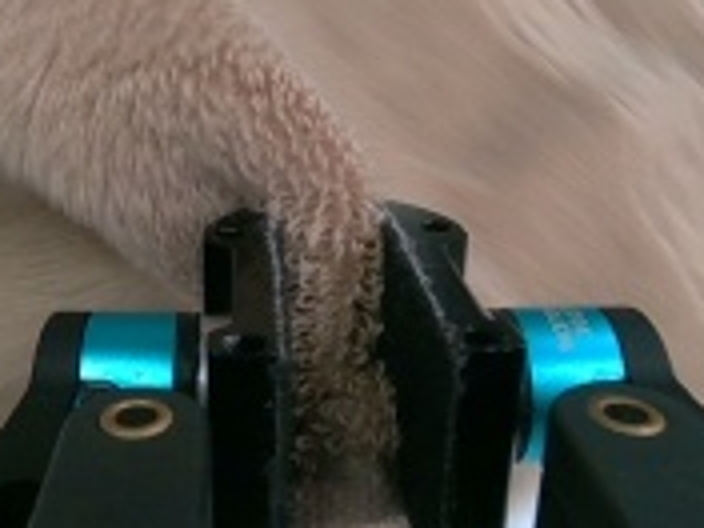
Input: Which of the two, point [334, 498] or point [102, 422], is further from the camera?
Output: point [334, 498]
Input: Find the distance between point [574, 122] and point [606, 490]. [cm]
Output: ~26.1 cm
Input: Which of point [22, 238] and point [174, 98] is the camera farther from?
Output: point [22, 238]
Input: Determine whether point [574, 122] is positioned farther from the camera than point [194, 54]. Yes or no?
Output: yes
